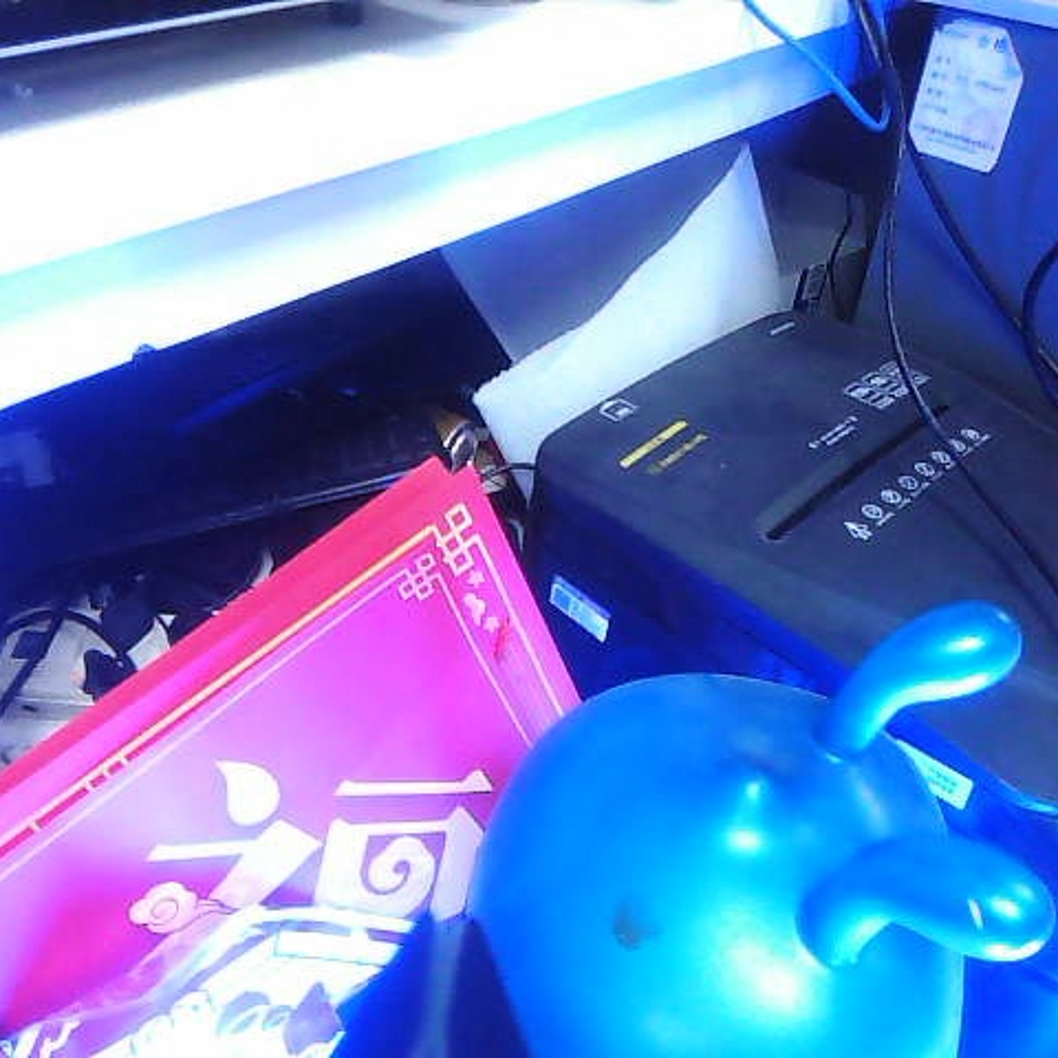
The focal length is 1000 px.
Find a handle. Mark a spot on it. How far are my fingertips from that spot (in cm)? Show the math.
Where the fingertips would meet: pixel (447, 932), depth ≈ 9.5 cm
Handle: pixel (955, 649), depth ≈ 31.4 cm
Forward = object depth - fingertip depth = 31.4 - 9.5 = 21.9 cm
Right of the fingertips ≈ 13.7 cm
Down from the fingertips ≈ -0.1 cm
Total distance = √(forward² + right² + down²) = √(21.9² + 13.7² + (-0.1)²) = 25.8 cm
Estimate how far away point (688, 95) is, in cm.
64.1
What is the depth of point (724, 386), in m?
0.719
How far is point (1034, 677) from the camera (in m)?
0.527
